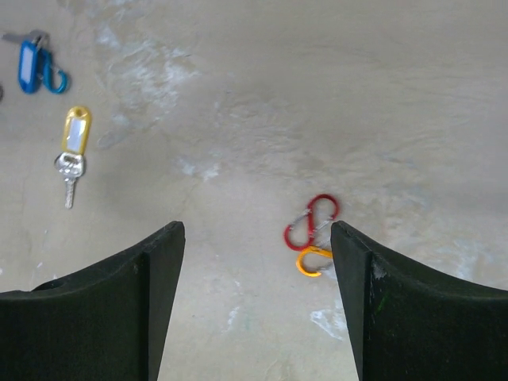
would the gripper's fingertips end up short of the blue carabiner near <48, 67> after going 0.08 meters forward?
yes
Tell me, which is farther from the gripper's fingertips: the red clip or the yellow-tagged key near <78, 121>?
the yellow-tagged key
The red clip is where the blue carabiner has to end up. Which way does it move, left or right?
right
To drag the blue-tagged key near <28, 79> across to the red clip, does it go up or down in the image?
down
Which direction, right or left, gets the red clip over to the blue-tagged key near <28, 79>?
left
The red clip remains still. In the picture, must the blue carabiner travel down or up to get to it?
down
